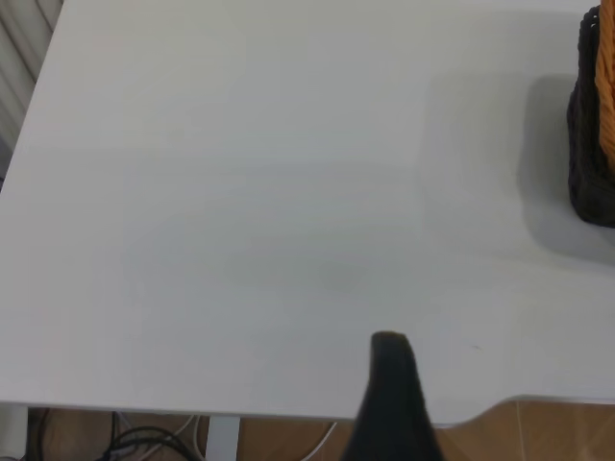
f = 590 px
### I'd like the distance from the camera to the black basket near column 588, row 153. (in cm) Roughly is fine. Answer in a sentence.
The black basket near column 588, row 153 sits 46 centimetres from the camera.

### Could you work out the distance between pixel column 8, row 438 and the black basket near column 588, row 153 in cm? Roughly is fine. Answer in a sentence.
Measured in 3D, the distance from pixel column 8, row 438 to the black basket near column 588, row 153 is 115 centimetres.

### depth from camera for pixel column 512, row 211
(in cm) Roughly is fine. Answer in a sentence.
Along the camera's viewing axis, pixel column 512, row 211 is 54 centimetres out.

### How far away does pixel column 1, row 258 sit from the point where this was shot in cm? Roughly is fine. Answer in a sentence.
The distance between the camera and pixel column 1, row 258 comes out to 51 centimetres.

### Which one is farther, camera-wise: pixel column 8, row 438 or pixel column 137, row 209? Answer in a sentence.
Between pixel column 8, row 438 and pixel column 137, row 209, the more distant from the lens is pixel column 8, row 438.

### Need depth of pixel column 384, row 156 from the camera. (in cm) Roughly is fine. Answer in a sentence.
Pixel column 384, row 156 has a depth from the camera of 56 centimetres.

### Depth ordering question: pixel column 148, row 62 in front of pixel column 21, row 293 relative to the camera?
No

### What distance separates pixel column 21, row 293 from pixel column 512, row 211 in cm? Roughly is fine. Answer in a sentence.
Pixel column 21, row 293 and pixel column 512, row 211 are 43 centimetres apart.

